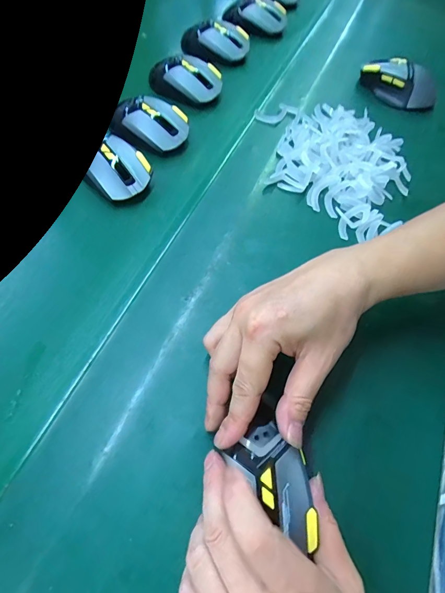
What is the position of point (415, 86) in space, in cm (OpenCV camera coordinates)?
(30.5, -33.2, 53.8)

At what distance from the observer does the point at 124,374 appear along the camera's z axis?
11.64 inches

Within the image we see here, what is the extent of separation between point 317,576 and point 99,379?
0.209 meters

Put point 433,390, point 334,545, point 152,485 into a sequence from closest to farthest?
point 334,545 → point 152,485 → point 433,390

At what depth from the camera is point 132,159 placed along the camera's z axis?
15.72 inches

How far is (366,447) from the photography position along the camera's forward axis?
28.4cm

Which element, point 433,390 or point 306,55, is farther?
point 306,55

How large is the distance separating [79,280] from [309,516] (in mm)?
290

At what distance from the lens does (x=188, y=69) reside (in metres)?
0.503

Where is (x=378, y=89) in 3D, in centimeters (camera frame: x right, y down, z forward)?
(24.7, -32.8, 54.0)

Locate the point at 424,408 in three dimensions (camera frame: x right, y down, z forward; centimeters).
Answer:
(17.9, 10.0, 30.3)

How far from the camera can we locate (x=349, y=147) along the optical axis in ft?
1.438

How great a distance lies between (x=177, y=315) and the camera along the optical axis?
32.4 centimetres

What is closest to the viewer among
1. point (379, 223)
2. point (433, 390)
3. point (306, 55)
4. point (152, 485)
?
point (152, 485)

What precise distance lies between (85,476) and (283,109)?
51.3cm

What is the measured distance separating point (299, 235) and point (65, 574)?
14.03 inches

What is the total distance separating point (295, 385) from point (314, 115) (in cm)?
41.6

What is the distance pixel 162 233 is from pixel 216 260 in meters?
0.078

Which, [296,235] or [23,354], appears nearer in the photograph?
[23,354]

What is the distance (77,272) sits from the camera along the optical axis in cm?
35.4

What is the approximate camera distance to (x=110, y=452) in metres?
0.265

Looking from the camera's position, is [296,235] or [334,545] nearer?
[334,545]

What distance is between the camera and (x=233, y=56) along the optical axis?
1.856 ft
